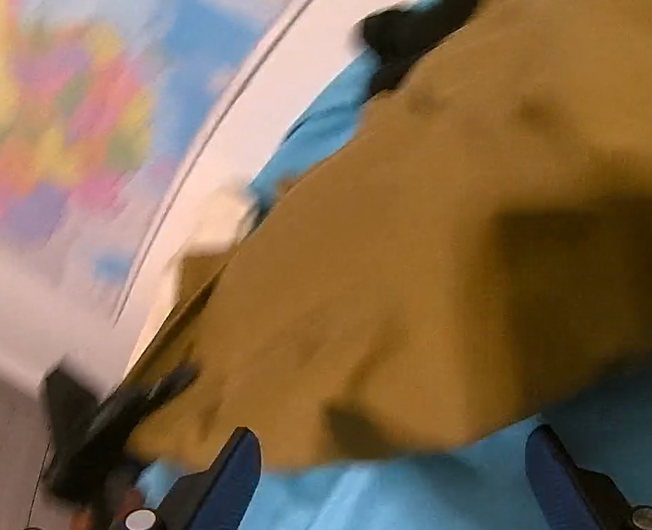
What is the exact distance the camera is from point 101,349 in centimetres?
109.3

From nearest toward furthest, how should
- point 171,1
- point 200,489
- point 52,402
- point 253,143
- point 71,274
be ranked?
point 200,489
point 52,402
point 171,1
point 253,143
point 71,274

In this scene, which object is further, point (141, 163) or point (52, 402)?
point (141, 163)

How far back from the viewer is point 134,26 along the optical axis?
46.4 cm

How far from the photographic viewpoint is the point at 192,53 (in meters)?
0.491

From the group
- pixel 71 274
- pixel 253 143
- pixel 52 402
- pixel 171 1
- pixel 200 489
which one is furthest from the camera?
pixel 71 274

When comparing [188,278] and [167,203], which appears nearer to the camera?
[188,278]

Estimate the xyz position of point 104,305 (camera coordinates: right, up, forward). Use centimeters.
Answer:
(-53.1, -7.9, 93.1)

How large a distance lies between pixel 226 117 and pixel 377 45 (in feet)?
0.838

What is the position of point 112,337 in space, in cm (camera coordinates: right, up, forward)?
(-57.4, -17.2, 103.8)

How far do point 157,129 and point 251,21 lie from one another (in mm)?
219

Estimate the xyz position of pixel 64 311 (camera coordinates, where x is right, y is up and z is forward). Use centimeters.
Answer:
(-69.0, -9.4, 97.8)

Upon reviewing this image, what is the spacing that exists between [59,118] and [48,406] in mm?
495

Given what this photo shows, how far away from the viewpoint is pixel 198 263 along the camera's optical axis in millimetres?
478

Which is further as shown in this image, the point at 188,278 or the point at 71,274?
the point at 71,274

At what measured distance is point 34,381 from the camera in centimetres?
137.8

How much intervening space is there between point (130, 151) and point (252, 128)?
0.210 metres

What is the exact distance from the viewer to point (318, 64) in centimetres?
48.7

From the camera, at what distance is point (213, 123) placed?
1.860 feet

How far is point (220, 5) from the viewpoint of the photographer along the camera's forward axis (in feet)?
1.452

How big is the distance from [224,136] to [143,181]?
6.95 inches

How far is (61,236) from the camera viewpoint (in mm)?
775

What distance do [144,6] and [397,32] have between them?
0.329 metres
